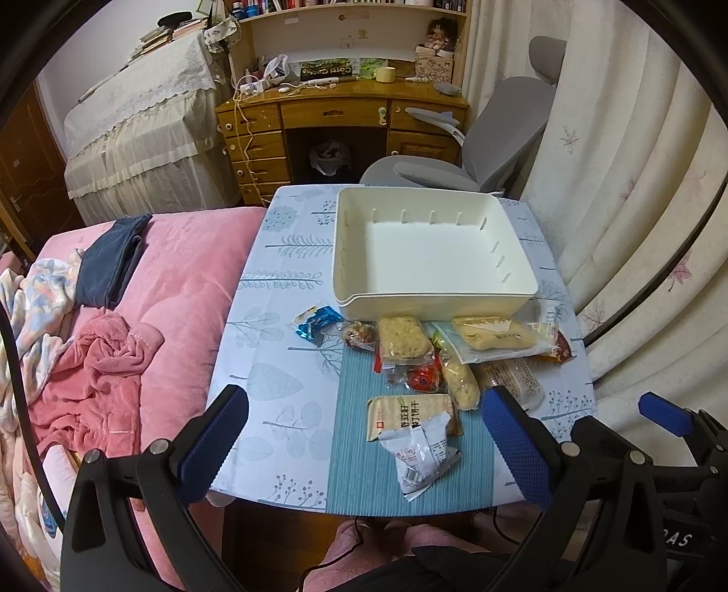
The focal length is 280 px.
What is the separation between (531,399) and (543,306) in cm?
18.8

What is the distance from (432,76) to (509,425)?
1658 millimetres

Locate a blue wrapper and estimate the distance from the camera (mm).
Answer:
(314, 324), 418 mm

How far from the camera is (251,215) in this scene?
2.561 ft

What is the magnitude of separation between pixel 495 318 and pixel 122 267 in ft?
3.41

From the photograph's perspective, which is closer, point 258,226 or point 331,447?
point 331,447

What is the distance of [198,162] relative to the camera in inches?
44.52

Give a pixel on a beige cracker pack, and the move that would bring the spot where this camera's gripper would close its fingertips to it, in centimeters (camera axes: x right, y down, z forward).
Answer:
(410,417), offset (6.4, 11.1, 22.4)

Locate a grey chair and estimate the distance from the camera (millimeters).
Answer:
(501, 137), 662 millimeters

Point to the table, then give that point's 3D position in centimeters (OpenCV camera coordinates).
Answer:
(273, 364), at (-13.6, 8.5, 40.8)

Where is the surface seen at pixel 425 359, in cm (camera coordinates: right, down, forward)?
(7.9, 6.4, 34.3)

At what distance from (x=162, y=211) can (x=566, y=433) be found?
6.772 feet

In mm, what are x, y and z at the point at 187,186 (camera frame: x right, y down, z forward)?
(-986, -688, 1250)

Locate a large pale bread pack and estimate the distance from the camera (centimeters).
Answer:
(498, 337), 33.6 centimeters

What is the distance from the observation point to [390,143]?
1142 millimetres

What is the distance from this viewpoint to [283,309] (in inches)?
18.08

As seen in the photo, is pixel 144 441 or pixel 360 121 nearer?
pixel 144 441

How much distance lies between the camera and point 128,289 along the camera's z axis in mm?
655

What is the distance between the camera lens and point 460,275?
49.5 centimetres

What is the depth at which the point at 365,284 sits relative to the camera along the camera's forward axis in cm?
48.1

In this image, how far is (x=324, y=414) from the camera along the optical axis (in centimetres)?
37.1

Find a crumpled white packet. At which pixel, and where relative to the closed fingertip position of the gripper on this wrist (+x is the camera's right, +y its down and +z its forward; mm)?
[421, 458], offset (67, 134, 151)
